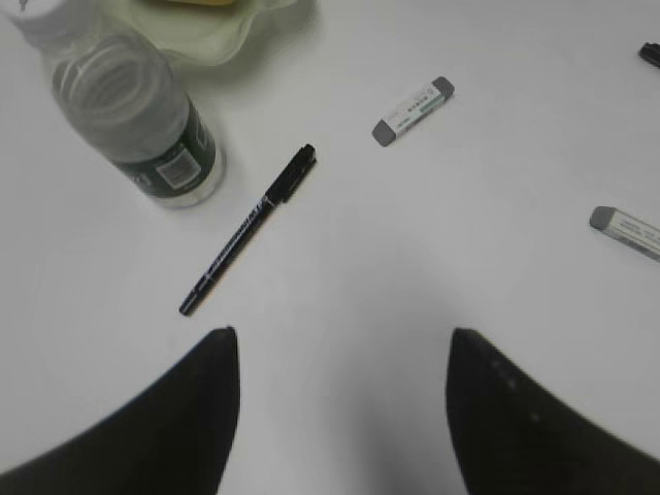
Input: how much further does the gripper need to advance to be level with the eraser located at <429, 98>
Give it in cm.
Output: I'd say 26.9 centimetres.
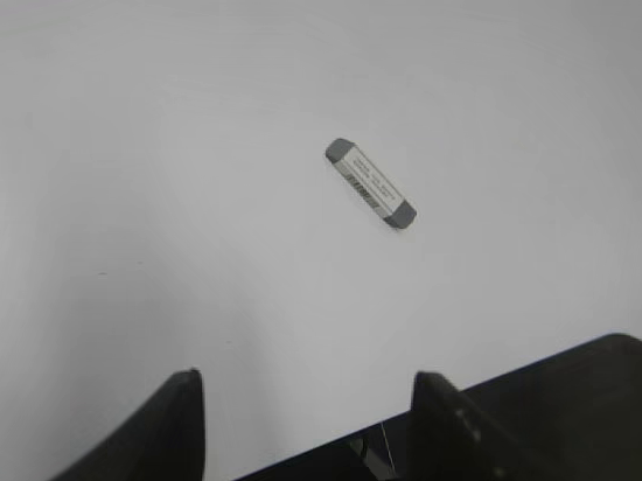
Input: how much further does the gripper need to advance to be level with the eraser located at <344, 154>
Give it in cm.
Output: I'd say 22.7 centimetres.
